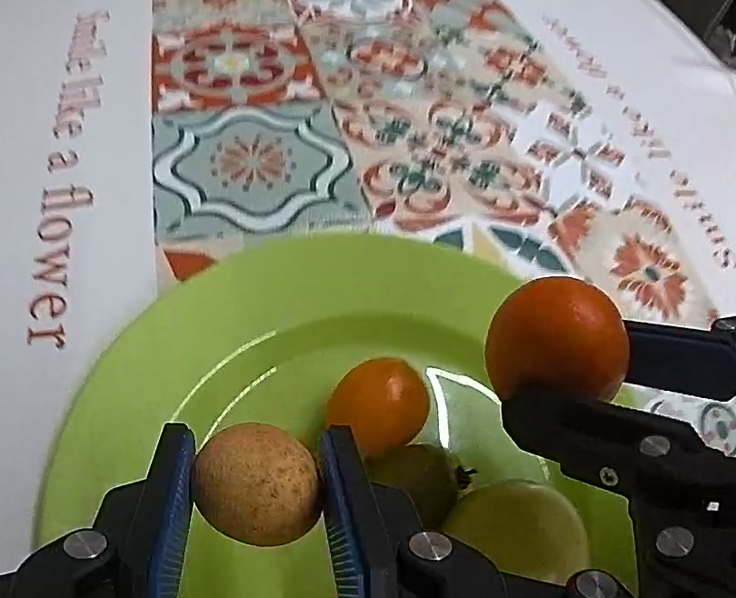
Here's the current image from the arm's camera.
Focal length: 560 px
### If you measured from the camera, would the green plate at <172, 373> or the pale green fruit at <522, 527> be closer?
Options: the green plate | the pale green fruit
the pale green fruit

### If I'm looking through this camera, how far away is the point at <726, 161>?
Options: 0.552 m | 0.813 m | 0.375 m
0.375 m

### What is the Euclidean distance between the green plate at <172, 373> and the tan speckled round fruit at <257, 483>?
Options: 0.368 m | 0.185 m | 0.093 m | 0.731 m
0.093 m

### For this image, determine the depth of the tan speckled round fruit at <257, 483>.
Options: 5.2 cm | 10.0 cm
10.0 cm

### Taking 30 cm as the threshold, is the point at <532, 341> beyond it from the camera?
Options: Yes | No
No

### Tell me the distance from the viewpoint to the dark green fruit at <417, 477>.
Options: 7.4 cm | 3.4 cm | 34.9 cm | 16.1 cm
16.1 cm

